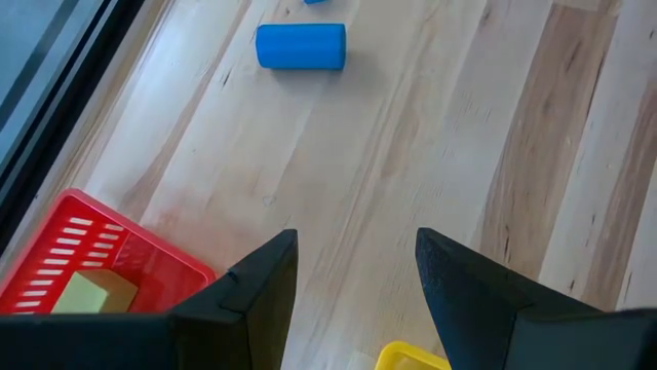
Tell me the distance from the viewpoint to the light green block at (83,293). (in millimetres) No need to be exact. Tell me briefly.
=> The light green block at (83,293) is at a depth of 207 millimeters.
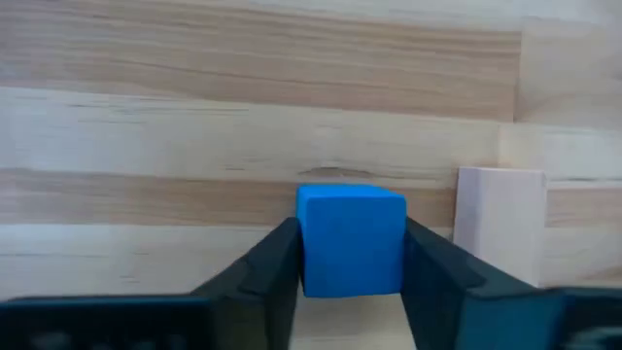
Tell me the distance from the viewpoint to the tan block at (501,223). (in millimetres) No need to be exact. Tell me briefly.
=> The tan block at (501,223) is at a depth of 123 millimeters.
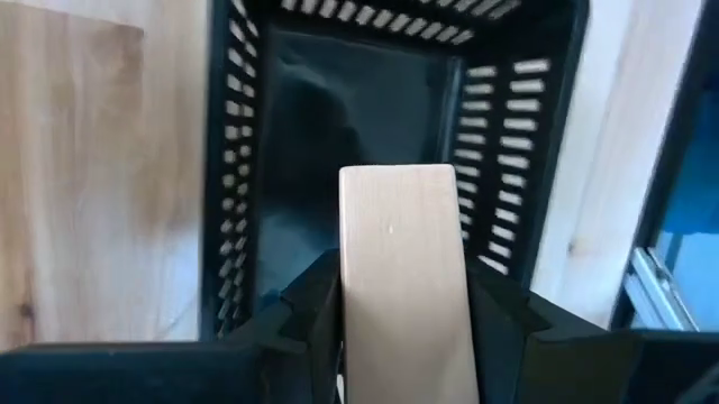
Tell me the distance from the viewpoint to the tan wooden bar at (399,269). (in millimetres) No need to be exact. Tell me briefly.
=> The tan wooden bar at (399,269) is at a depth of 88 millimeters.
